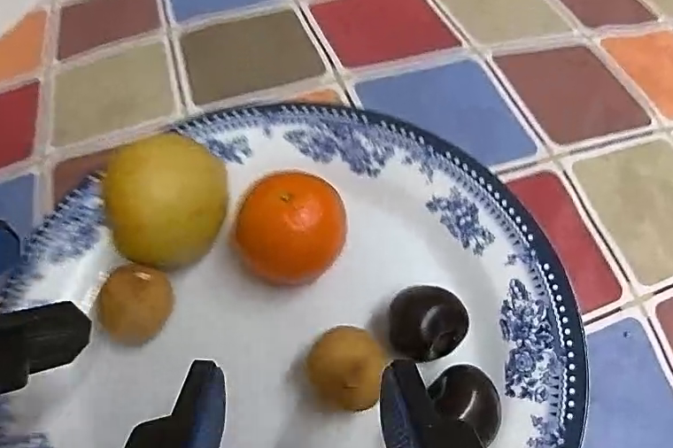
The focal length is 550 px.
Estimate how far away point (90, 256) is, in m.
0.208
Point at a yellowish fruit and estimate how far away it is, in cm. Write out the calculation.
Position in the image: (163, 189)
Endpoints: (156, 137), (178, 267)
Size in pixels = √((178 − 156)² + (267 − 137)²) = 132 px
True size ≈ 4.7 cm
Distance from the camera = focal length × true size ÷ size in pixels = 550 × 4.7 ÷ 132 = 19.6 cm
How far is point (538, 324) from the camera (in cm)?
17.5
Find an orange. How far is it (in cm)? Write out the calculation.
Position in the image: (291, 224)
Endpoints: (289, 172), (289, 284)
Size in pixels = 284 − 172 = 112 px
True size ≈ 3.9 cm
Distance from the camera = focal length × true size ÷ size in pixels = 550 × 3.9 ÷ 112 = 19.2 cm
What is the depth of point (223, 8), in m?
0.303
